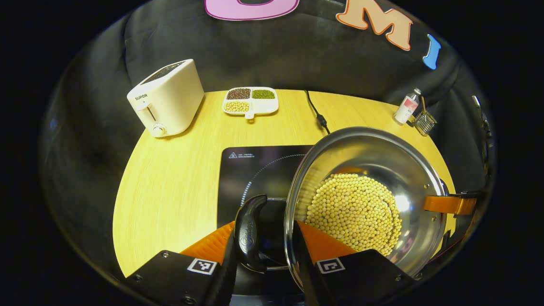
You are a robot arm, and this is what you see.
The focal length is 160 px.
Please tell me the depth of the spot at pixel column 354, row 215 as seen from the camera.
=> approx. 17.4 centimetres
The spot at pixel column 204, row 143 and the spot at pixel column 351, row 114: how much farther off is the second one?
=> approx. 12.2 centimetres
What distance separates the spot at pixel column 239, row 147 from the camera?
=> approx. 25.5 centimetres
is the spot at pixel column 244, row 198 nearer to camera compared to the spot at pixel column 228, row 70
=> yes
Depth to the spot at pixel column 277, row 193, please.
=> approx. 20.9 centimetres
